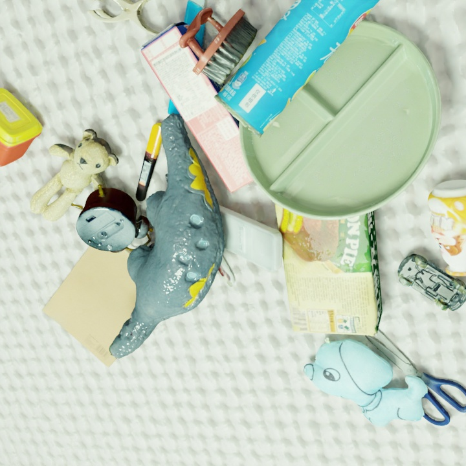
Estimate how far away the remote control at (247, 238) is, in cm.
78.4
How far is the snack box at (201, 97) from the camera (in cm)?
73.6
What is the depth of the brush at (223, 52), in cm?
66.9
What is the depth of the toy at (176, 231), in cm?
79.6
